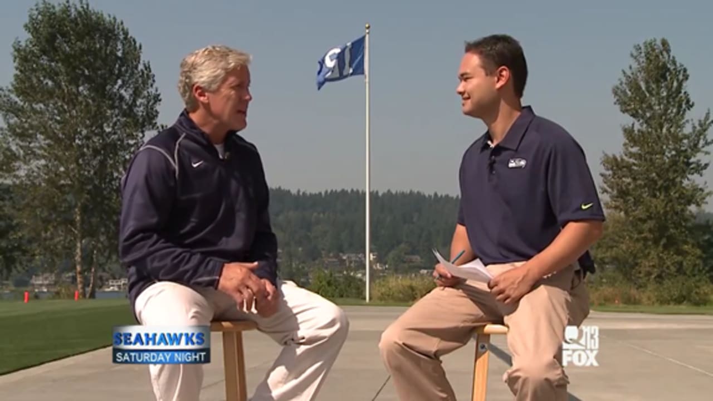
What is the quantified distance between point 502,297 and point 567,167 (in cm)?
58

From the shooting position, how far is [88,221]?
1625 inches

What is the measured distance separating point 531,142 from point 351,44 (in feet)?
78.4

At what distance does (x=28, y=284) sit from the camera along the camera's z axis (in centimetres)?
5284

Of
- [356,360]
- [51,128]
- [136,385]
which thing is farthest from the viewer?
[51,128]

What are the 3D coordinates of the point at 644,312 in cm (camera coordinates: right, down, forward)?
(617, 240, 1975)

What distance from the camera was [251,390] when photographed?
655 cm

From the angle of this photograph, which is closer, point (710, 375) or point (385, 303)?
point (710, 375)

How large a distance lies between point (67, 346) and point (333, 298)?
15.5 m

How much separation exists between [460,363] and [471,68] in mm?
4691

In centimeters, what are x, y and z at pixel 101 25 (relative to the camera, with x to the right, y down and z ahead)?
(-1146, -784, 4144)

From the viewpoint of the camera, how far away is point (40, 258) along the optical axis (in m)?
41.8

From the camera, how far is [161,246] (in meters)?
3.54

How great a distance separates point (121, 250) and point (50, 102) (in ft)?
127

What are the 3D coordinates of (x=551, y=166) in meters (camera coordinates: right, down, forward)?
(0.79, -0.14, 3.74)

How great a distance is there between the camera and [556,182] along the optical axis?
12.2 ft

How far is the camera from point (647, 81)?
1419 inches

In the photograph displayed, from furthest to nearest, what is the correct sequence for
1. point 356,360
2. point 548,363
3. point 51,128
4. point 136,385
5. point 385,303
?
point 51,128, point 385,303, point 356,360, point 136,385, point 548,363

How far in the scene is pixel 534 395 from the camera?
345 cm

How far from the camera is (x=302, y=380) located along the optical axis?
367 centimetres

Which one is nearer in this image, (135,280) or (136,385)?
(135,280)

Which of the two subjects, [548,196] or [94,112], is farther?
[94,112]

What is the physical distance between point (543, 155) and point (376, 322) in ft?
34.9
